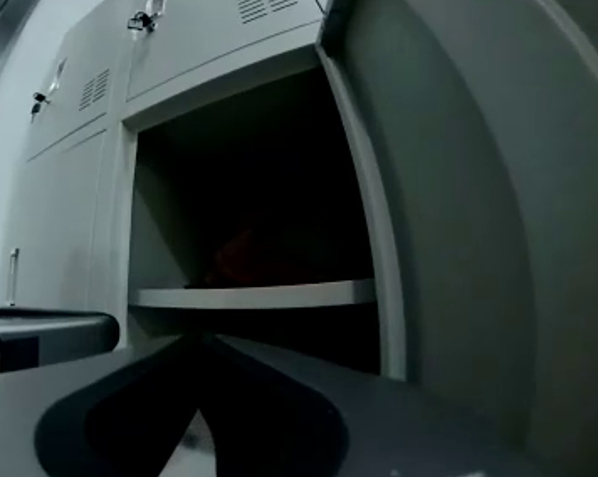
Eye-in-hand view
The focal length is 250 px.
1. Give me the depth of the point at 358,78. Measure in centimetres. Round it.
Estimated at 19 centimetres.
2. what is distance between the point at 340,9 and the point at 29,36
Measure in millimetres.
Just about 743 millimetres.
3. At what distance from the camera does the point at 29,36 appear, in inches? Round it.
The camera is 10 inches from the point at 29,36.
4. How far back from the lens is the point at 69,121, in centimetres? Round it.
26 centimetres from the camera.
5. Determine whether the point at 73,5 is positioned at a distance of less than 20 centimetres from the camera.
Nope.
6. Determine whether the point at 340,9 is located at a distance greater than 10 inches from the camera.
Nope.
